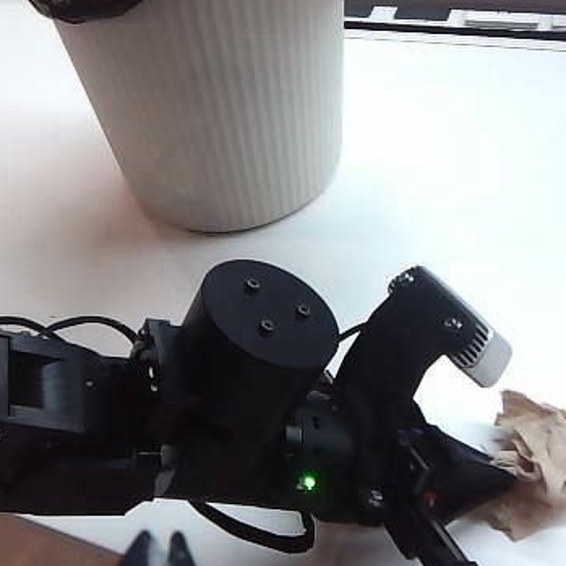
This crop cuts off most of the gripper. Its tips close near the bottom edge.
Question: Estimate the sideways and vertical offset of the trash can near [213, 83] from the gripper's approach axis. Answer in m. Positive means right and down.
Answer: (-0.007, 0.069)

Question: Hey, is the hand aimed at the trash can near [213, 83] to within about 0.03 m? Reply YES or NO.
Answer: NO.

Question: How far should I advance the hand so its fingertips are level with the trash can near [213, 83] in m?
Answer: 0.397

